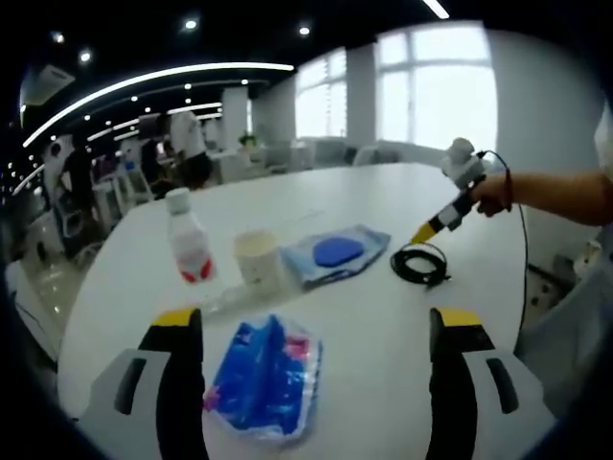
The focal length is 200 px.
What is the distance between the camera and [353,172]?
3.833 ft

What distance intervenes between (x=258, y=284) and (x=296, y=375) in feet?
0.472

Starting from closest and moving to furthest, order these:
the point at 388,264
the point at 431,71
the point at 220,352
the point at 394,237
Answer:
the point at 220,352, the point at 388,264, the point at 394,237, the point at 431,71

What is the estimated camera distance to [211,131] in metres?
4.723

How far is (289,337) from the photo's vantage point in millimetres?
210

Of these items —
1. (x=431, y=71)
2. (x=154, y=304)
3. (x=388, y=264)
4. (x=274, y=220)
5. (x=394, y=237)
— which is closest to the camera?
(x=154, y=304)

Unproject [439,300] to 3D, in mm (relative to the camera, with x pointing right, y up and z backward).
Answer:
(196, -120, -261)

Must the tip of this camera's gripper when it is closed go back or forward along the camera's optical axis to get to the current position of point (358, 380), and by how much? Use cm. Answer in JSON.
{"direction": "forward", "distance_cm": 4.1}

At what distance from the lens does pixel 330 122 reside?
338.0cm

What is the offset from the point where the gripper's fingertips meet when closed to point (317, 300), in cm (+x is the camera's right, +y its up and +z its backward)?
(0.6, -6.1, -16.0)

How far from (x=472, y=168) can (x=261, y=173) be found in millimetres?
2933

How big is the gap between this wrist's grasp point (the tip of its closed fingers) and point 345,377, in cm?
12.8

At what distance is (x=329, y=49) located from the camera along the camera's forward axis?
2.778 m

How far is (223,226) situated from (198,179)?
2.147 m

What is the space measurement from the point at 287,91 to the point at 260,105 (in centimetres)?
172.9

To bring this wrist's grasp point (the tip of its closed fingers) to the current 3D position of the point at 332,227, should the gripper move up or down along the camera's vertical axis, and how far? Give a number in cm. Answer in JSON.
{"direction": "up", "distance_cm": 4.3}

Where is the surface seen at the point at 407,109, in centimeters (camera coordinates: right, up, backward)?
(119.5, 147.9, -213.0)

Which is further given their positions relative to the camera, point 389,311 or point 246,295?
point 246,295

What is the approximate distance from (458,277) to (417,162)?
7.794ft

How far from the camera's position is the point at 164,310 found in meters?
0.235

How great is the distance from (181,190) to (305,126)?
436.3cm

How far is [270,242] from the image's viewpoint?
0.288 metres

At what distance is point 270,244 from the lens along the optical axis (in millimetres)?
284

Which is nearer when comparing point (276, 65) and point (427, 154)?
point (427, 154)

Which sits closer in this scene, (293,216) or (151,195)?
(293,216)

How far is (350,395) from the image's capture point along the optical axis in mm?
150

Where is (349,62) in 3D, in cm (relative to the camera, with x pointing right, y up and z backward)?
(56.5, 267.4, -255.5)
